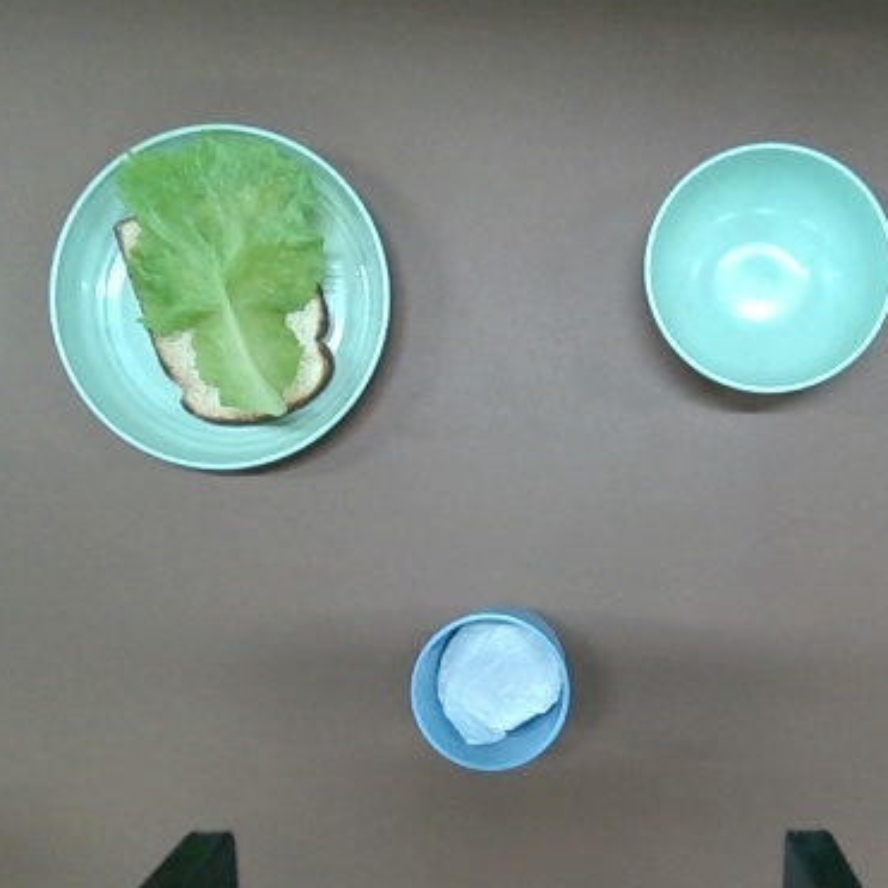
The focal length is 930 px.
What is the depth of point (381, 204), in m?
0.550
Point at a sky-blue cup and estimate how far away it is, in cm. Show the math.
Location: (534, 736)
Opposite edges: (490, 611), (490, 769)
Size in pixels = 769 − 611 = 158 px
Actual size ≈ 8.2 cm
Depth = focal length × actual size ÷ size in pixels = 930 × 8.2 ÷ 158 = 48.3 cm
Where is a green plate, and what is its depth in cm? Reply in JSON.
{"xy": [111, 360], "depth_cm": 54.6}
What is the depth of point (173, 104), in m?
0.551
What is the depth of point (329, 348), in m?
0.547
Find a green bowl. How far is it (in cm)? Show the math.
Location: (769, 252)
Opposite edges: (681, 356), (859, 178)
Size in pixels = √((859 − 681)² + (356 − 178)²) = 252 px
Actual size ≈ 13.3 cm
Depth = focal length × actual size ÷ size in pixels = 930 × 13.3 ÷ 252 = 49.1 cm
